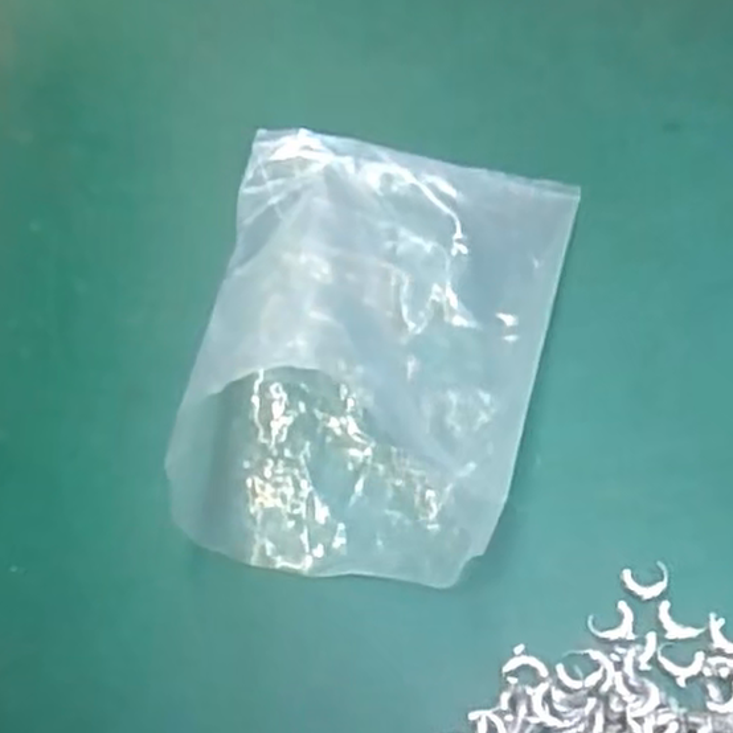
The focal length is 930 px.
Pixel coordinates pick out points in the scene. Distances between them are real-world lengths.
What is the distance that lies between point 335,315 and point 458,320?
4.9 centimetres

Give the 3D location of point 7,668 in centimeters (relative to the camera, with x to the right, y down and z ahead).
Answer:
(-11.5, 9.7, 30.1)

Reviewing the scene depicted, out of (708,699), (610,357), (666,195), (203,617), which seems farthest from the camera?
(666,195)

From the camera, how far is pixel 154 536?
0.320m

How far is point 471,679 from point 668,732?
0.059 meters

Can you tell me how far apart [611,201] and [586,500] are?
0.149 m

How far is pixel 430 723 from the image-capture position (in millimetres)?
276

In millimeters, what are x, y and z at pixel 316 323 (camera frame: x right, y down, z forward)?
(-20, -17, 370)

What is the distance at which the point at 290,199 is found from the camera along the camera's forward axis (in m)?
0.389

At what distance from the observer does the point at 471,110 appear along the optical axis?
0.446 m

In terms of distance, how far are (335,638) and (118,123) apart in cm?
28.4

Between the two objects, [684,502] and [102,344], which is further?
[102,344]

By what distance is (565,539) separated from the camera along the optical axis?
0.311 meters

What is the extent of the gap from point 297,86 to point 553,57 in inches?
5.01

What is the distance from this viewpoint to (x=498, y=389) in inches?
13.68

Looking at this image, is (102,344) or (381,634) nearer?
(381,634)

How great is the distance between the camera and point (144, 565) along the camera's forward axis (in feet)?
1.036

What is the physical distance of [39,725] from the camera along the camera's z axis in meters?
0.286

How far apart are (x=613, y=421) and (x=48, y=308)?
23.6 cm

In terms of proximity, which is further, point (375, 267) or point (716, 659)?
point (375, 267)

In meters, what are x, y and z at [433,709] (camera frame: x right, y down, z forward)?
(0.020, 0.103, 0.278)

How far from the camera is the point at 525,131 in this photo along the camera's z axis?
0.432 metres

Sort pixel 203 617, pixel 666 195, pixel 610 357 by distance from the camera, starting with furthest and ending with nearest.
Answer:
pixel 666 195, pixel 610 357, pixel 203 617
